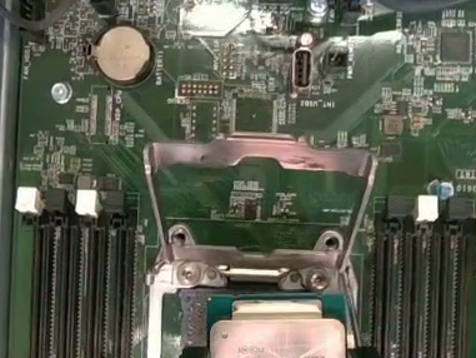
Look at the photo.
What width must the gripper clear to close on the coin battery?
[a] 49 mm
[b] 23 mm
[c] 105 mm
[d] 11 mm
b
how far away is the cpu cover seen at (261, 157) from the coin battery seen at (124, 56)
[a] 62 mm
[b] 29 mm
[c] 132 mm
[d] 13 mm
a
